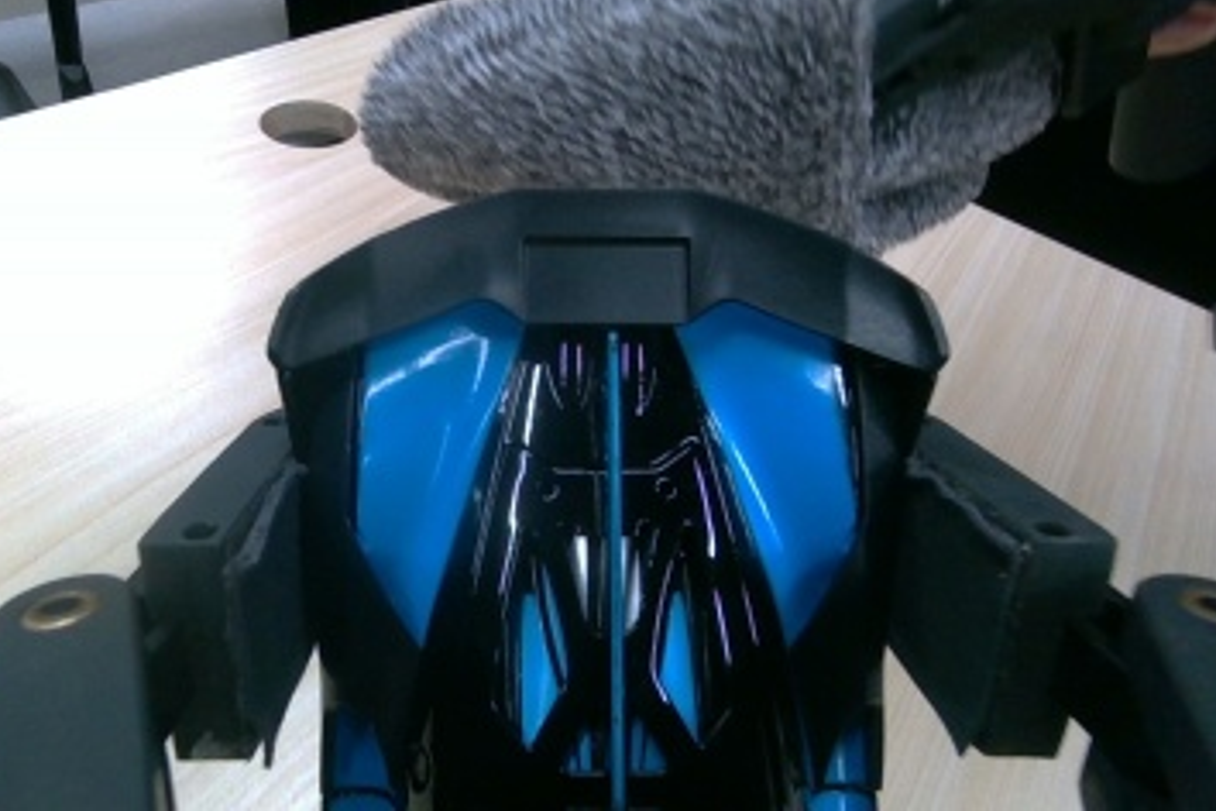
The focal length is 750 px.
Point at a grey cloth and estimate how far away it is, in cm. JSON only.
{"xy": [657, 87], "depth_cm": 13.9}
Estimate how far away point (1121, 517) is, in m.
0.286
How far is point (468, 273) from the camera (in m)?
0.073
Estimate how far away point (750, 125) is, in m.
0.139
